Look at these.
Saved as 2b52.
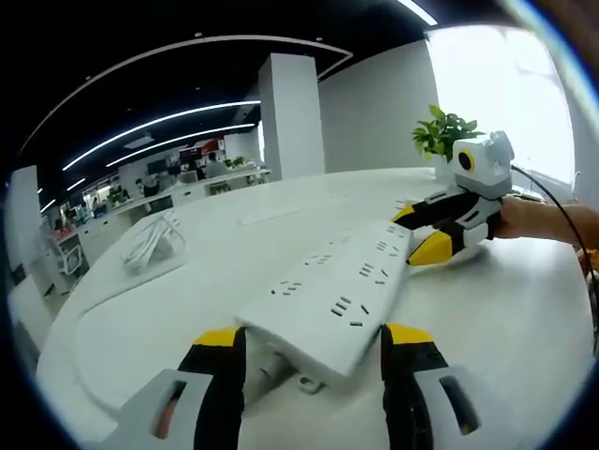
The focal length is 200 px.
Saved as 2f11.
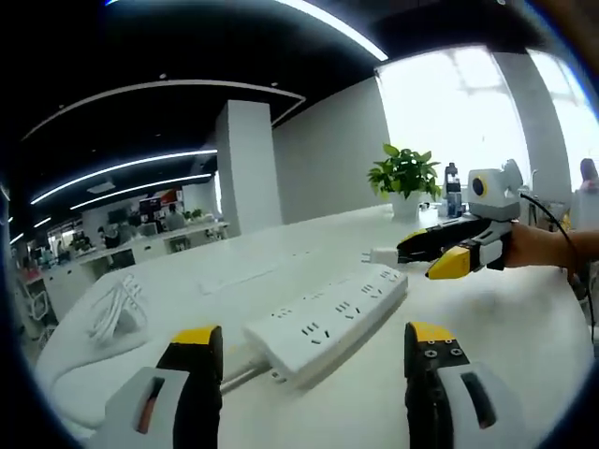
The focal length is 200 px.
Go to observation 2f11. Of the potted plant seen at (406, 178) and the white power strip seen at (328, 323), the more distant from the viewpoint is the potted plant.
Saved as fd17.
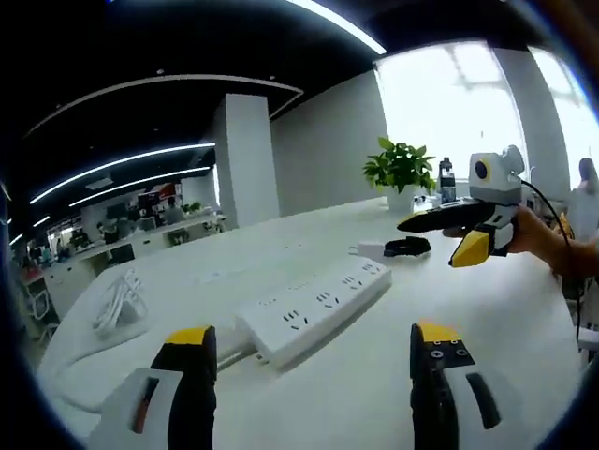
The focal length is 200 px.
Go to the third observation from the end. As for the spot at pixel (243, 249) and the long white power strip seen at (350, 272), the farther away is the spot at pixel (243, 249).
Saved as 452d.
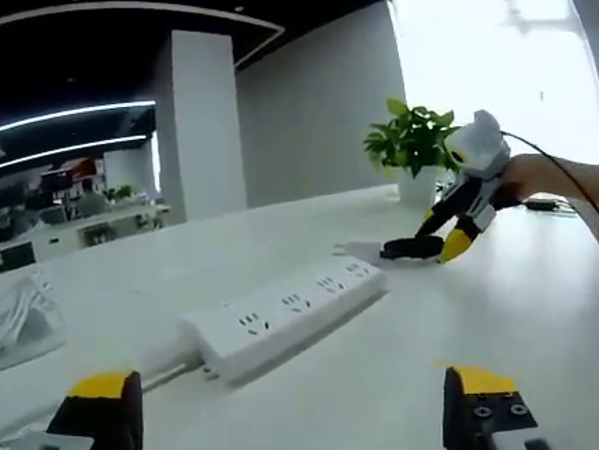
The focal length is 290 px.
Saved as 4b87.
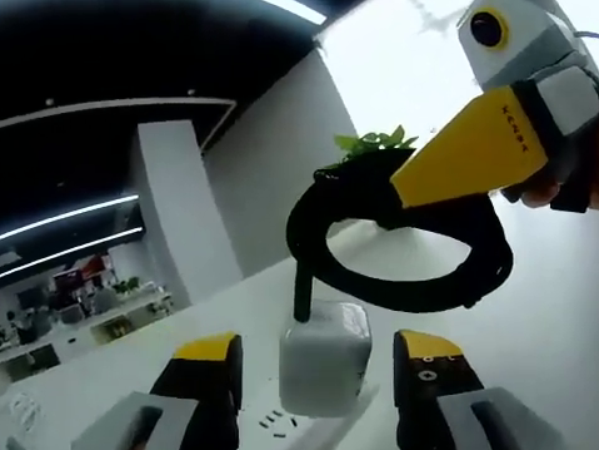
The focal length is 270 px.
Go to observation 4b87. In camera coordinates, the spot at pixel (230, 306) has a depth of 67 cm.
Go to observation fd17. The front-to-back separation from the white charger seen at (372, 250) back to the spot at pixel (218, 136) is 226 cm.
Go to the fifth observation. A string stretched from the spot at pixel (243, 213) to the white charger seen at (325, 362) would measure 366 cm.
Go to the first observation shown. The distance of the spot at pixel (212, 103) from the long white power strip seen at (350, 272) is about 494 cm.
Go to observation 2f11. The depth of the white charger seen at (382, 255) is 32 cm.
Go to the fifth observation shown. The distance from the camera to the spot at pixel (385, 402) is 15 cm.
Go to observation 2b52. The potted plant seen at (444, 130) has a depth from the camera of 64 cm.
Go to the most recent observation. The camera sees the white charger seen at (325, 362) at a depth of 9 cm.
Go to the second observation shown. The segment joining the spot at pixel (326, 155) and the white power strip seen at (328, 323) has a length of 306 cm.
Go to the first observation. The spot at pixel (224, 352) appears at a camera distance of 7 cm.
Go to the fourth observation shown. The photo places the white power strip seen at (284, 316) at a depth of 22 cm.
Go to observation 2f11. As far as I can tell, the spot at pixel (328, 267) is 39 cm from the camera.
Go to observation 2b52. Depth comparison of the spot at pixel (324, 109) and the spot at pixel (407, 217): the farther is the spot at pixel (324, 109).
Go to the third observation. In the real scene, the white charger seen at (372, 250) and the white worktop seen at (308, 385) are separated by 26 cm, point to point.
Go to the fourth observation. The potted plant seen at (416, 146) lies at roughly 87 cm from the camera.
